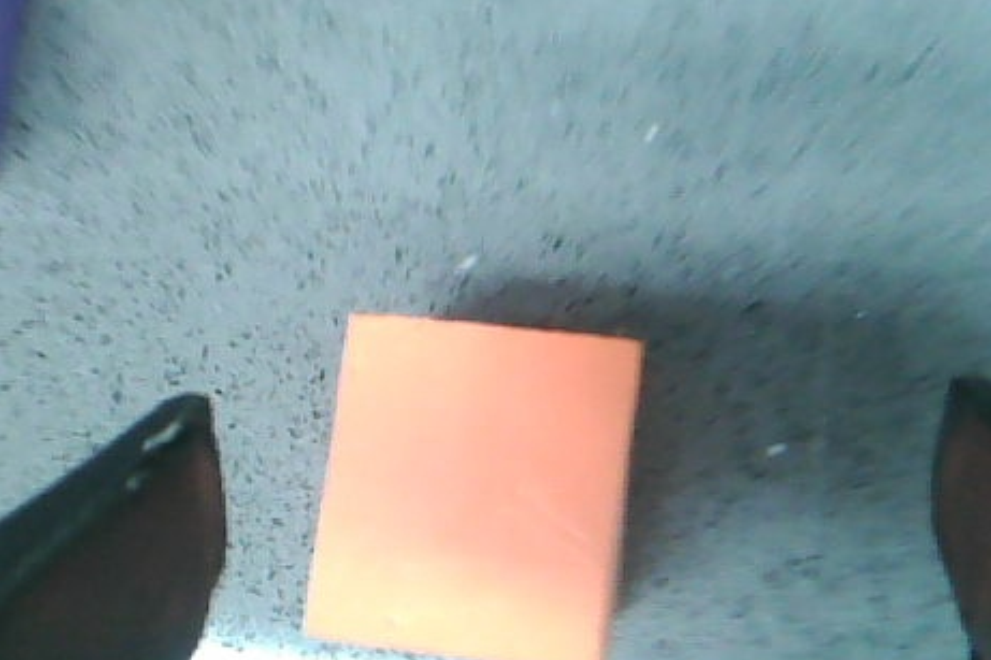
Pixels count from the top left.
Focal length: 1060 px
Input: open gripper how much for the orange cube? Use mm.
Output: Roughly 57 mm.
